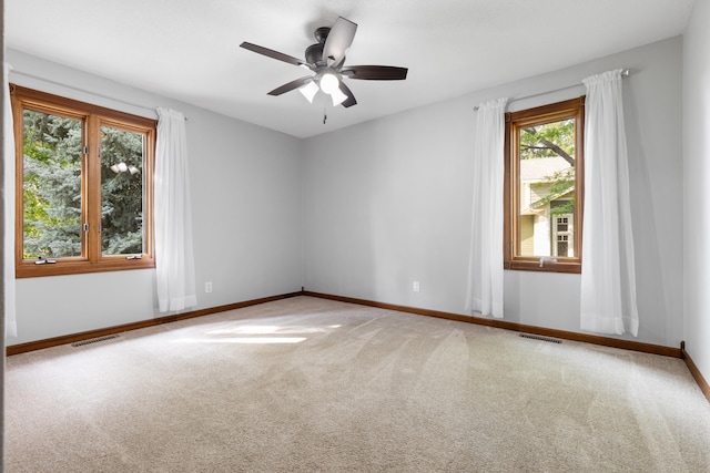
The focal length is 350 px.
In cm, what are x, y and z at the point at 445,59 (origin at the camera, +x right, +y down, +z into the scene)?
(86, -168, 334)

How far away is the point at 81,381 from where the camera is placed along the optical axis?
2518mm

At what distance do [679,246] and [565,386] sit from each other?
1.68 metres

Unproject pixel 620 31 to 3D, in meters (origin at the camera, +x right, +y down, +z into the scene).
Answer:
(2.19, -1.69, 2.89)

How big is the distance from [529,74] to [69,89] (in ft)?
15.2

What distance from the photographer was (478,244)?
3.95 meters

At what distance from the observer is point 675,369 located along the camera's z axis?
270 centimetres

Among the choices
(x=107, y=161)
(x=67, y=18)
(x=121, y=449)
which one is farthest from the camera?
(x=107, y=161)

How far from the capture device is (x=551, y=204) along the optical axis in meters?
3.67

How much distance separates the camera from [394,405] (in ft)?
7.05

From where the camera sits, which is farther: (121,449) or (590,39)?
(590,39)

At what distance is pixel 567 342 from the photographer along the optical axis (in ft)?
11.1

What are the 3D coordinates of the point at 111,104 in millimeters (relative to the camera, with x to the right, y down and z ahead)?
(-2606, -1413, 3764)

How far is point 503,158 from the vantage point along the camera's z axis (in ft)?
12.4

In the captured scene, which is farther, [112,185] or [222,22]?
[112,185]

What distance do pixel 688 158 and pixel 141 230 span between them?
5.32 metres

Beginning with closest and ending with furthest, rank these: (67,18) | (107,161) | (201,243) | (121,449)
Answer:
(121,449) → (67,18) → (107,161) → (201,243)

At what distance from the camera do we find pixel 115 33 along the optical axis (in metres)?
2.89

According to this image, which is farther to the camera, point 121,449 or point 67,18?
point 67,18

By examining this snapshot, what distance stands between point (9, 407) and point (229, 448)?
1516mm

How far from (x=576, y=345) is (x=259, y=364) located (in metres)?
2.89

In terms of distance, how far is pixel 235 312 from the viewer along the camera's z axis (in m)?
4.66

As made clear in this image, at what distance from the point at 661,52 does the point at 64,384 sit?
541 centimetres
